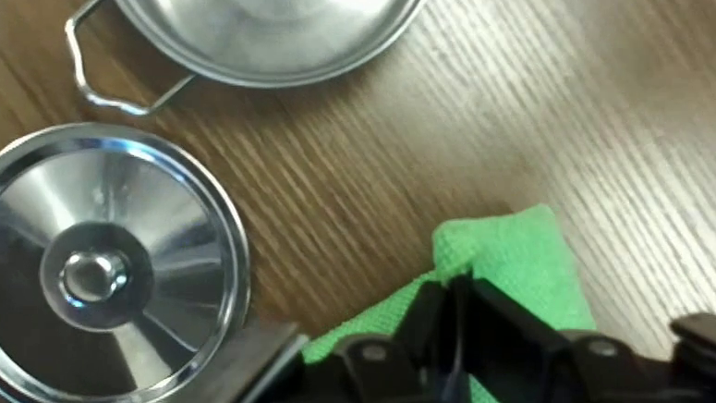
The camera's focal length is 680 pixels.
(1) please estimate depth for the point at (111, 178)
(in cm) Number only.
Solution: 22.2
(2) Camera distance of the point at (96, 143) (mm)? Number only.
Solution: 221
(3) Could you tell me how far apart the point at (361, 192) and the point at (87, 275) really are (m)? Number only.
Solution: 0.095
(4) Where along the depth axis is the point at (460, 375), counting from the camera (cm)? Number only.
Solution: 11.8
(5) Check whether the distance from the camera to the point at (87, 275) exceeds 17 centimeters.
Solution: yes
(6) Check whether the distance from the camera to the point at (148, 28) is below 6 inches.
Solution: no
